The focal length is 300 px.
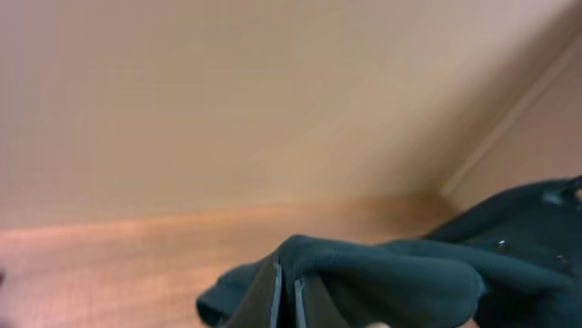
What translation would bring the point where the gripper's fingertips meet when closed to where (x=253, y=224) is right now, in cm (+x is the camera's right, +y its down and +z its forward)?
(-8.2, 9.7, 55.1)

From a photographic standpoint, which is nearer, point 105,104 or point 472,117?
point 105,104

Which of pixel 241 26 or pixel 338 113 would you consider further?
pixel 338 113

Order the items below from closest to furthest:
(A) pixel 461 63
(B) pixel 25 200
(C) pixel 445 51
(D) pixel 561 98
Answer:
(B) pixel 25 200 < (C) pixel 445 51 < (A) pixel 461 63 < (D) pixel 561 98

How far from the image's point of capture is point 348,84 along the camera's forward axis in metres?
0.56

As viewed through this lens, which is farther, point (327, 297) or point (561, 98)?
point (561, 98)

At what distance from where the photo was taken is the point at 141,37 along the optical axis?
1.274ft

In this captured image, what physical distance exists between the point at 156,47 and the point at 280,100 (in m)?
0.21

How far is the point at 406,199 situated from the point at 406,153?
0.559 feet

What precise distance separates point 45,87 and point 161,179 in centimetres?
22.4

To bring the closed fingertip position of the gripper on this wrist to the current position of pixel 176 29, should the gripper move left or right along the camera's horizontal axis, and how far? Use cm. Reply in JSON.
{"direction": "left", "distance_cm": 15.4}

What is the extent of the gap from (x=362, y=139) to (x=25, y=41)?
1.945 feet

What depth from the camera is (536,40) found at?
0.68m

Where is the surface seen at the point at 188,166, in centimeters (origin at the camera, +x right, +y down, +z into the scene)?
(-19.3, 0.3, 55.4)

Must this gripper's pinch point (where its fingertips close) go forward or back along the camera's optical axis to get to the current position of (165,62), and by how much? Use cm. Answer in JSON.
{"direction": "forward", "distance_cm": 32.5}

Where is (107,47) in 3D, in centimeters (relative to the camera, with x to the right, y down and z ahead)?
(-24.0, -15.2, 38.2)

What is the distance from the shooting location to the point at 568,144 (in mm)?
682

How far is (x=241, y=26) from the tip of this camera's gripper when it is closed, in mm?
410

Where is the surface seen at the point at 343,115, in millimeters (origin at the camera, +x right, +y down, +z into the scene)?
(108, -102, 613)

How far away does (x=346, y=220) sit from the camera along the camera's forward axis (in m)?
0.73

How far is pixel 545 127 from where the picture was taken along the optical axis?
0.72 m

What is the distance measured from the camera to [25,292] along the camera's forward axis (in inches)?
16.90

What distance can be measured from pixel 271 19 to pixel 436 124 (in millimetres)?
516

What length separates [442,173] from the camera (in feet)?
3.00

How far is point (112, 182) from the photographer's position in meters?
0.52

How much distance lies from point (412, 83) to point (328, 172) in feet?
0.89

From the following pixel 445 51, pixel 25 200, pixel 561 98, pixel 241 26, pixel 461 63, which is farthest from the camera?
pixel 561 98
